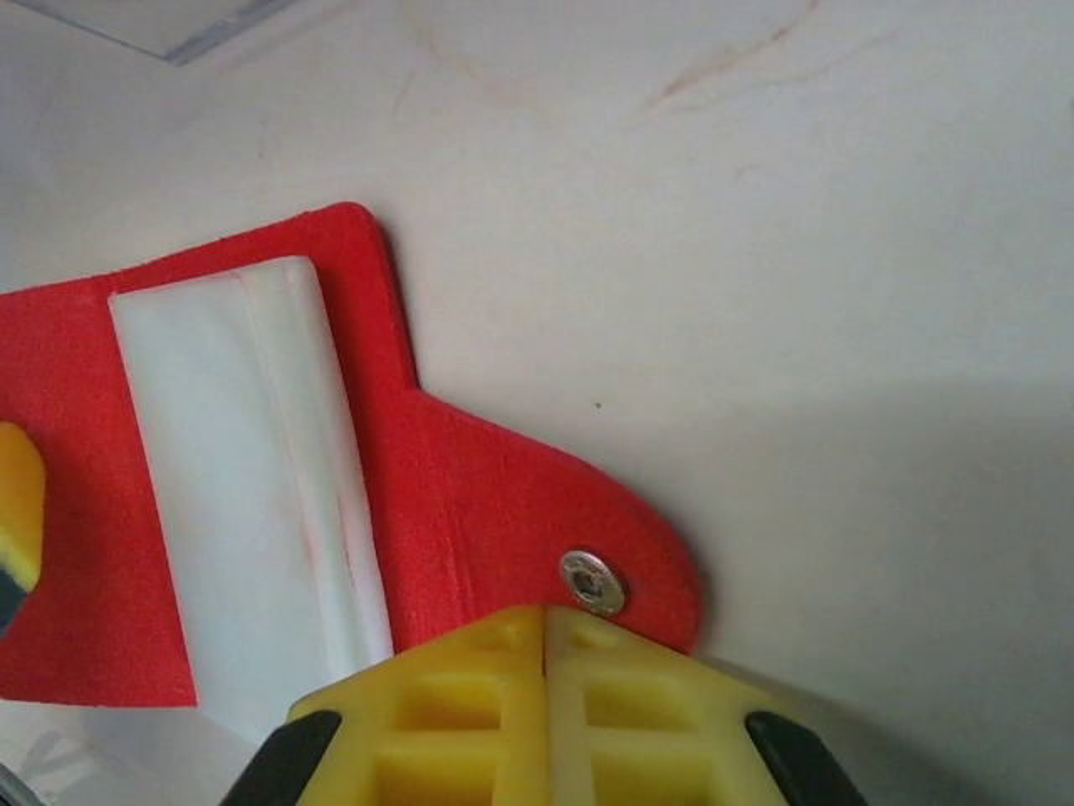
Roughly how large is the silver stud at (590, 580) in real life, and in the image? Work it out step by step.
Physical span ~ 1.0 cm
Endpoints: (564, 554), (620, 610)
Apparent span = sqrt((620 - 564)**2 + (610 - 554)**2) = 79 px
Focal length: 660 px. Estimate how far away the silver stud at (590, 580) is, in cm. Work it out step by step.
Distance = focal length * physical span / apparent span = 660 * 1.0 / 79 = 8.4 cm
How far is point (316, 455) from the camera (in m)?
0.106
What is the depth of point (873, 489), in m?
0.067
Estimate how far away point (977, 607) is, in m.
0.064
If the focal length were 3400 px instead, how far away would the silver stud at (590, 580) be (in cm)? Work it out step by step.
Distance = focal length * physical span / apparent span = 3400 * 1.0 / 79 = 43.0 cm
